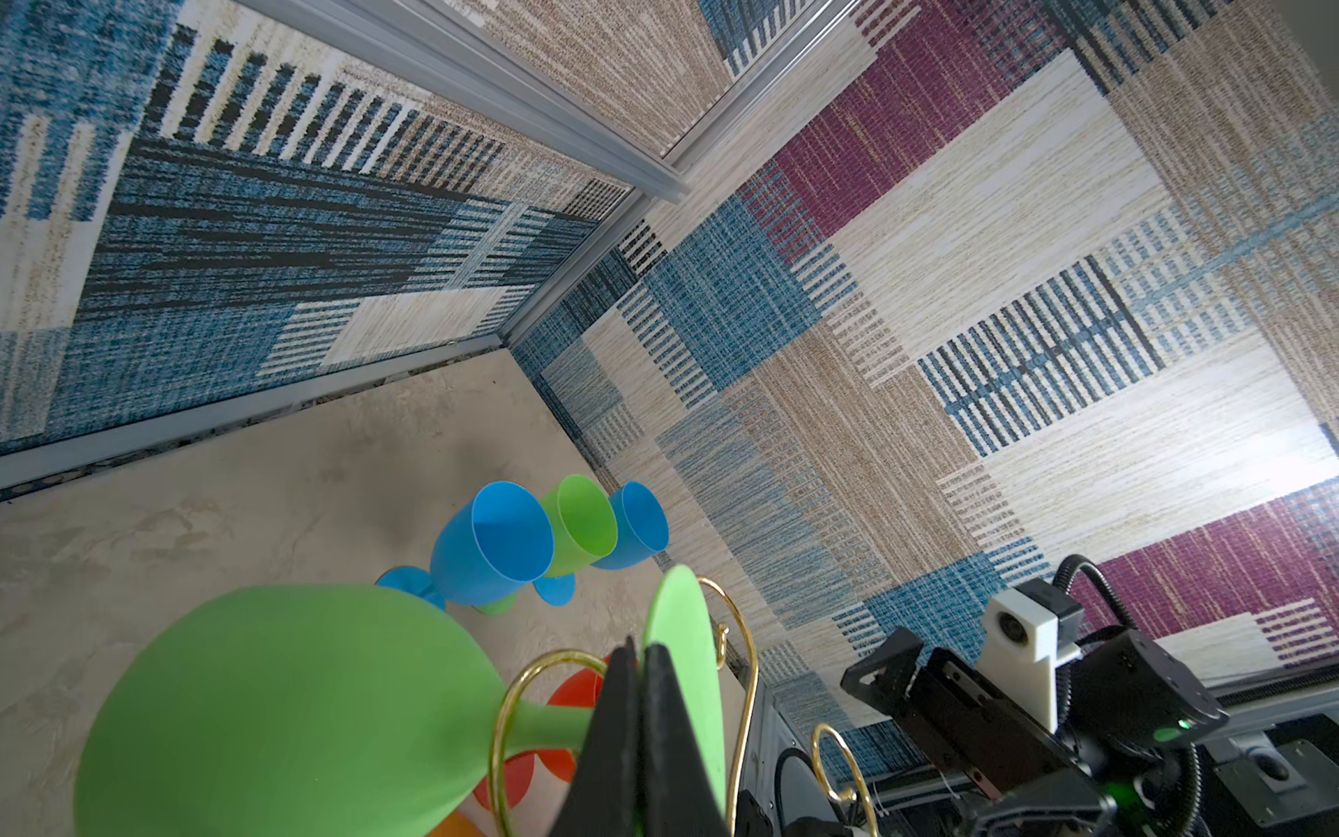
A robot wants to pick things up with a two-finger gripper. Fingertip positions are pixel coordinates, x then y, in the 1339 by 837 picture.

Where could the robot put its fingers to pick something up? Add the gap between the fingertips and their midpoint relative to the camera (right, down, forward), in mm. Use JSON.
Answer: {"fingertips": [[466, 497], [524, 592]], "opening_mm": 90, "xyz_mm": [-126, 111, 400]}

